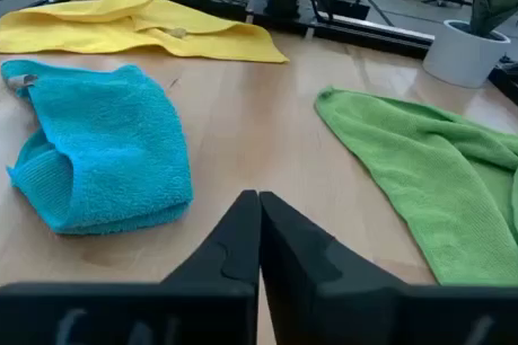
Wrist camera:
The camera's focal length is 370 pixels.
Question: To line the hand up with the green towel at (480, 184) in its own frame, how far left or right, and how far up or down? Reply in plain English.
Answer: Aligning the claw with the green towel at (480, 184) in the gripper frame takes 8.6 inches to the right and 3.1 inches down.

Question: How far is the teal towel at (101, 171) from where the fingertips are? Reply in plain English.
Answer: 5.2 inches.

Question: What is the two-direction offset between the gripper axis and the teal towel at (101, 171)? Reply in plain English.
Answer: The sideways and vertical offset from the gripper's axis to the teal towel at (101, 171) is 3.1 inches to the left and 1.1 inches down.

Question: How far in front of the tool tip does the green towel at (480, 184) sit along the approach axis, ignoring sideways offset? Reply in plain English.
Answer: 7.6 inches in the pointing direction.

